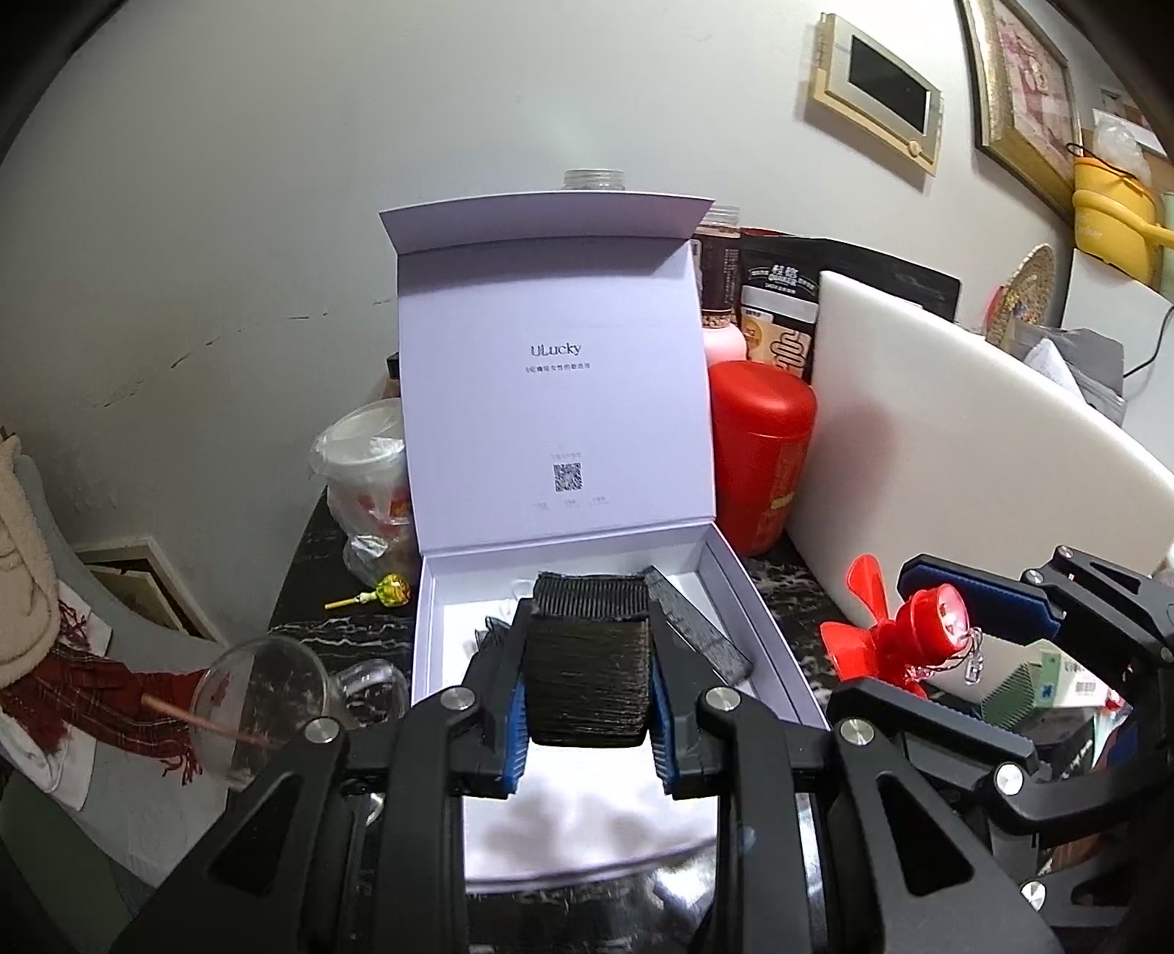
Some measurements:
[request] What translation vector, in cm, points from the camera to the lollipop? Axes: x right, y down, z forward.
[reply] (-16.4, 7.6, 33.3)
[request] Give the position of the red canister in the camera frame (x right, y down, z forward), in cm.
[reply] (13.2, -3.1, 32.2)
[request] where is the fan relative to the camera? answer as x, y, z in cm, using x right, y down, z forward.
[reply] (7.8, 3.1, 8.5)
